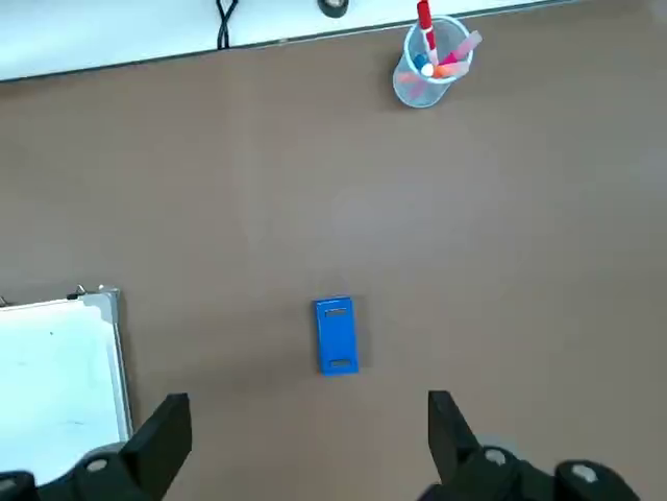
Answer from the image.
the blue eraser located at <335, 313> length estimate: 108 mm
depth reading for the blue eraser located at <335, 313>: 570 mm
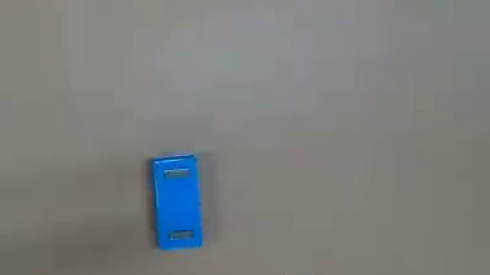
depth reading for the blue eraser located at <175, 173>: 565 mm
